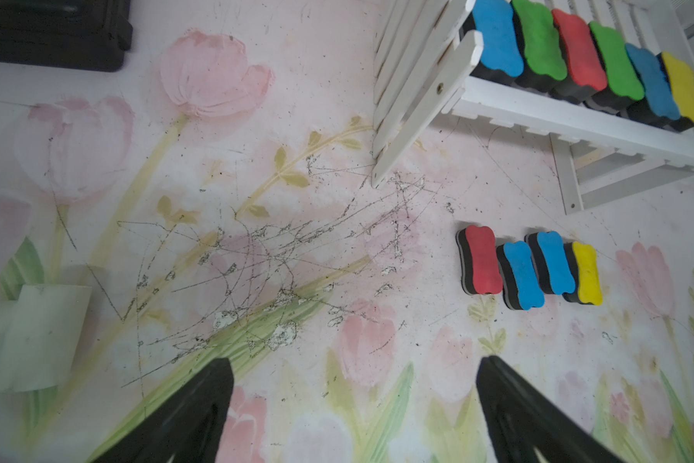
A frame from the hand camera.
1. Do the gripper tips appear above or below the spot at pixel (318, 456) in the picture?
above
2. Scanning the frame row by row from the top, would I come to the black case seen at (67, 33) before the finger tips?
yes
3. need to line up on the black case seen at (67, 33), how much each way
236 millimetres to the left / 123 millimetres up
